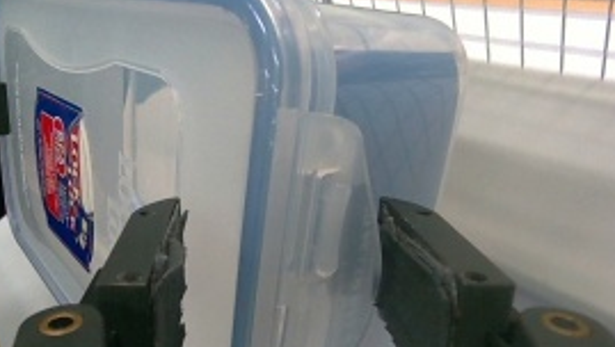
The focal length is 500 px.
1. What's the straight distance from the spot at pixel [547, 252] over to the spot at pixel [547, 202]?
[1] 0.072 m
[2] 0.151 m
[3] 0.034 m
3
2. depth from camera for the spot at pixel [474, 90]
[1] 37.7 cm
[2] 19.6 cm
1
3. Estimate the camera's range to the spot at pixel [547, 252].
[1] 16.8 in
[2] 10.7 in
2
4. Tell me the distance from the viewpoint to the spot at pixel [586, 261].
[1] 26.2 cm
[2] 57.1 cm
1
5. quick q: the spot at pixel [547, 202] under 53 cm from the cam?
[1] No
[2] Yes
2
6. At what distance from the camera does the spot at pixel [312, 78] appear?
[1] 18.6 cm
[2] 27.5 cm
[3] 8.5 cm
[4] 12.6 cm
3
